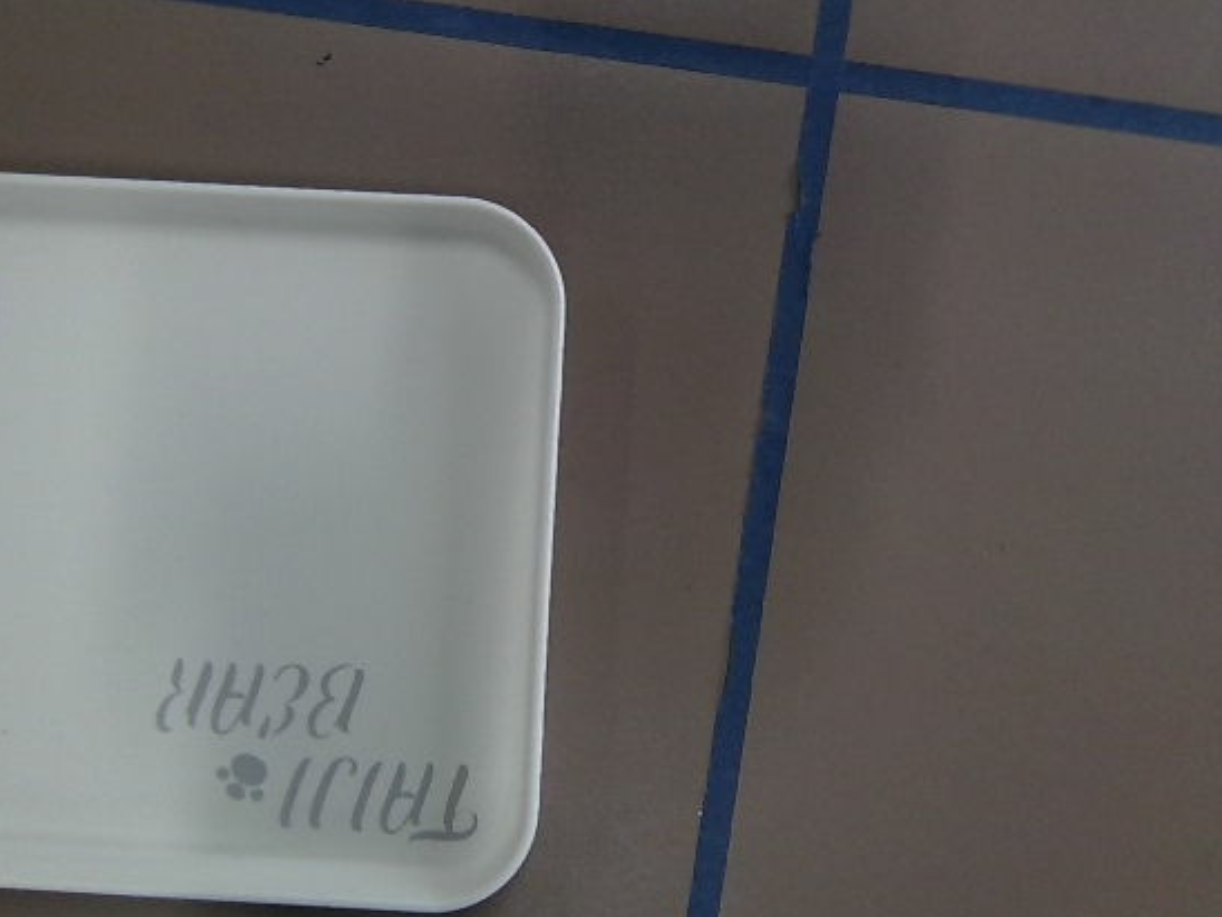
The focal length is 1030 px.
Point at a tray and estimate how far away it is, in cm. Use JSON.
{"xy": [215, 440], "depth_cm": 33.2}
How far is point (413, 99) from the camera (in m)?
0.33
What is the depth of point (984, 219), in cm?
33.3
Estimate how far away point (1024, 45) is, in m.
0.33
